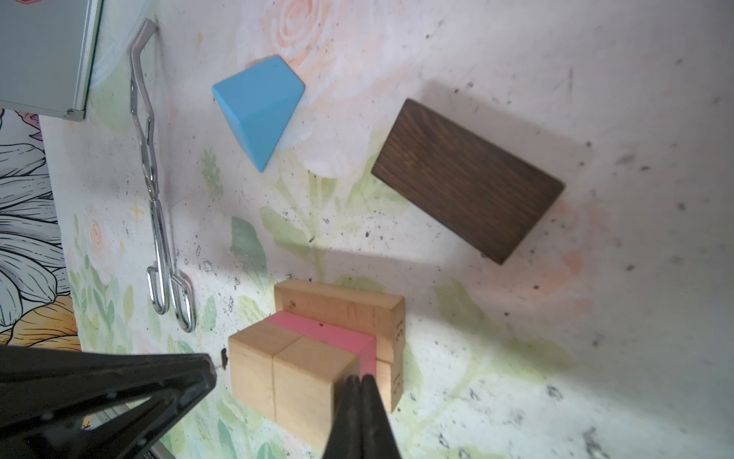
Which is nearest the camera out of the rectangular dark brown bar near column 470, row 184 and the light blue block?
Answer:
rectangular dark brown bar
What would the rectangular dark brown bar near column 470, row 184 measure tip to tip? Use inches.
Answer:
2.3
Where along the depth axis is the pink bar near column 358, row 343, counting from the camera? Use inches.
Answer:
4.4
